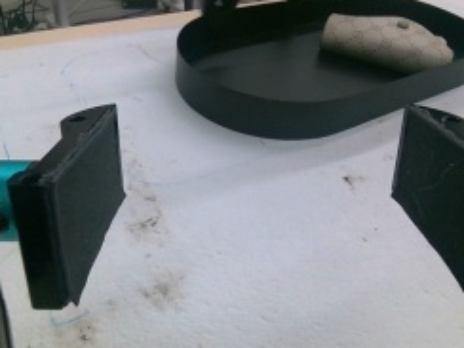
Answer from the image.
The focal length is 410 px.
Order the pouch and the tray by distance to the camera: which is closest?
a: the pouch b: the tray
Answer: b: the tray
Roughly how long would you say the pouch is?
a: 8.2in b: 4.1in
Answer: b: 4.1in
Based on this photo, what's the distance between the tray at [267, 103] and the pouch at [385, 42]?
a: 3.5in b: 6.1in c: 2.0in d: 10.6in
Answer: b: 6.1in
